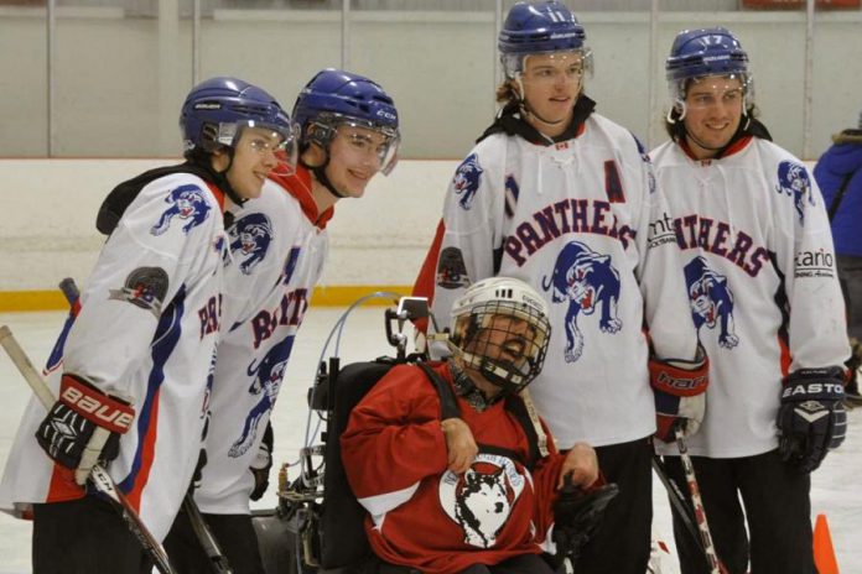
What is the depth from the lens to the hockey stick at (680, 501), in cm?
598.8
